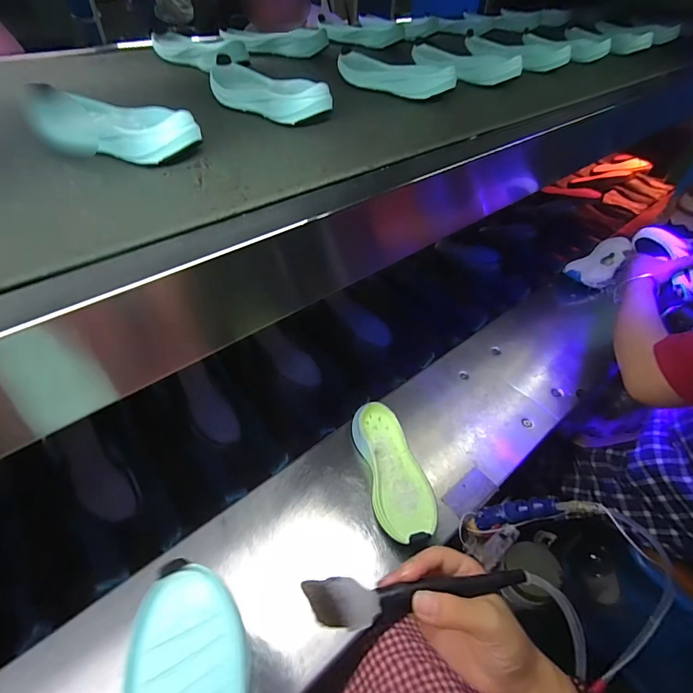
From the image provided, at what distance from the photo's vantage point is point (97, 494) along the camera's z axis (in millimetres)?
602

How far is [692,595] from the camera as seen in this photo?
29.07 inches

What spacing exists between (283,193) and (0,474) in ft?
1.98

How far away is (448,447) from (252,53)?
0.87 m

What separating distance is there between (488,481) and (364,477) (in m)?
0.20

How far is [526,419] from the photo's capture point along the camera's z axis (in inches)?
28.38

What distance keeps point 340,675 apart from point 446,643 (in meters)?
0.33

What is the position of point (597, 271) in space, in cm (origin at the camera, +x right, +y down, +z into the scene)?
(65.5, -19.4, 101.9)

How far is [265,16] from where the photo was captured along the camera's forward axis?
134.4 centimetres

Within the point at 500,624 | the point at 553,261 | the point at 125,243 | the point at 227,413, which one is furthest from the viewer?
the point at 553,261

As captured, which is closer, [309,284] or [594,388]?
[309,284]

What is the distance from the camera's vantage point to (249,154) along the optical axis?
1.470ft

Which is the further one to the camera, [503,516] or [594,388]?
[594,388]

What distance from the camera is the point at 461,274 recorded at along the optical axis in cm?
109.2

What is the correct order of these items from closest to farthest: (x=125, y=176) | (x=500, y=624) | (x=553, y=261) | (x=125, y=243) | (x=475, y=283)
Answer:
(x=500, y=624) → (x=125, y=243) → (x=125, y=176) → (x=475, y=283) → (x=553, y=261)

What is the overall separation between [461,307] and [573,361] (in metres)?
0.35

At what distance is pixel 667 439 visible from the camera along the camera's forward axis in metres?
0.72

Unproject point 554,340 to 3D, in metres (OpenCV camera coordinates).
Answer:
(0.472, -0.014, 0.886)

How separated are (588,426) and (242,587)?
0.79m

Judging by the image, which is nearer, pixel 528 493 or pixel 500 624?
pixel 500 624

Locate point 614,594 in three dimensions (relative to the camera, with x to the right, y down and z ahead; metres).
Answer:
(0.654, 0.603, 0.953)

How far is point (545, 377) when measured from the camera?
2.629 feet

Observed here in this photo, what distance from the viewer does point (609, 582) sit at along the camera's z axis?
3.153ft
